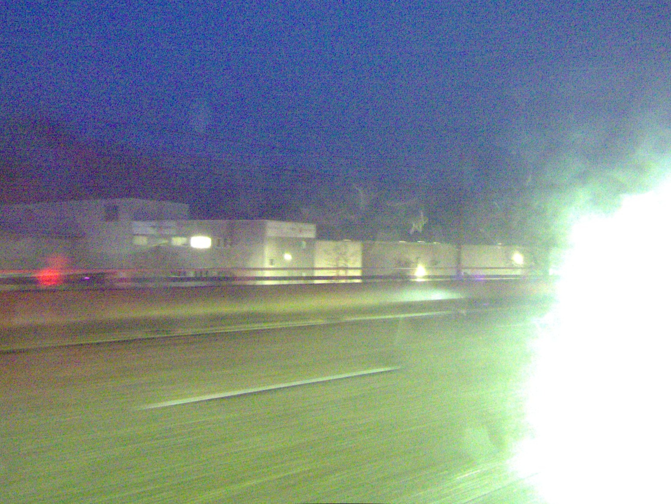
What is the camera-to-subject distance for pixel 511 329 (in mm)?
8116

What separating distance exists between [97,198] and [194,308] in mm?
63463

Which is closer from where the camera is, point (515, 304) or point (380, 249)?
point (515, 304)

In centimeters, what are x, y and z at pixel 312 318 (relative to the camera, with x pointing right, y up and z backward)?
(-48, -134, -864)

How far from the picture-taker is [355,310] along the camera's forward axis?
9.25 metres

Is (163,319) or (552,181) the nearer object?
(163,319)

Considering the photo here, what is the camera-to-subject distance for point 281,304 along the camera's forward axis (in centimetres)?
851

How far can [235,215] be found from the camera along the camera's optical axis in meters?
44.0

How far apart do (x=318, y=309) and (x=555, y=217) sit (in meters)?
43.4

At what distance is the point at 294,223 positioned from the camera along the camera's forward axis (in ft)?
162

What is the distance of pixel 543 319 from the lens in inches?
370

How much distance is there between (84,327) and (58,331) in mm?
351

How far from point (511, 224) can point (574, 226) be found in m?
7.35

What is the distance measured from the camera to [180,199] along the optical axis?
210ft

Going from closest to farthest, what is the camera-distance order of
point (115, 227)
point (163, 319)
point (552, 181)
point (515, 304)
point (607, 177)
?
point (163, 319)
point (515, 304)
point (607, 177)
point (552, 181)
point (115, 227)

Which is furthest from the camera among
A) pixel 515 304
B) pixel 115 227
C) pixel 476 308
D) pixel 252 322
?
pixel 115 227

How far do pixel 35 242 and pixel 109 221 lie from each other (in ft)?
31.6

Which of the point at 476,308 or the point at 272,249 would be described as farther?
the point at 272,249

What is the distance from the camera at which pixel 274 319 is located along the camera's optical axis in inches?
325

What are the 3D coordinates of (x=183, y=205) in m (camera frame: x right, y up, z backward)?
(-23.71, 6.92, -65.07)

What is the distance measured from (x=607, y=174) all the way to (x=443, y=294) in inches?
734

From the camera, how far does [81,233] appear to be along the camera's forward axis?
6277 cm

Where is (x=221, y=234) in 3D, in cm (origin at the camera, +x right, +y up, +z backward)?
(-1316, 186, -4823)
